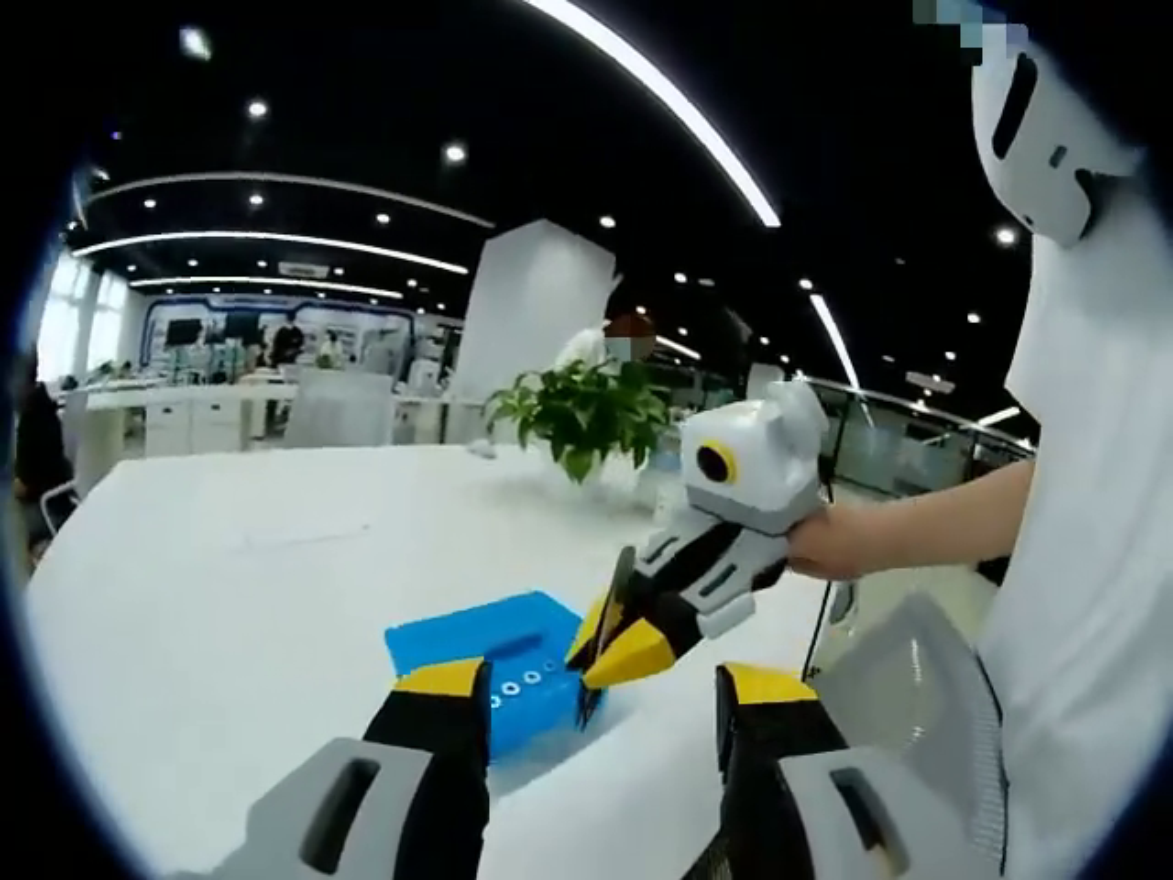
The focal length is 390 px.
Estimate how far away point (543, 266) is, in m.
2.871
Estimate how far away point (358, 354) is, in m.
4.028
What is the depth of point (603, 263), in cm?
322.4
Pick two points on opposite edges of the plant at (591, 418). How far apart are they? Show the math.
Actual span ≈ 33.1 cm
Opposite edges: (517, 435), (663, 403)
Span in pixels = √((663 − 517)² + (435 − 403)²) = 149 px
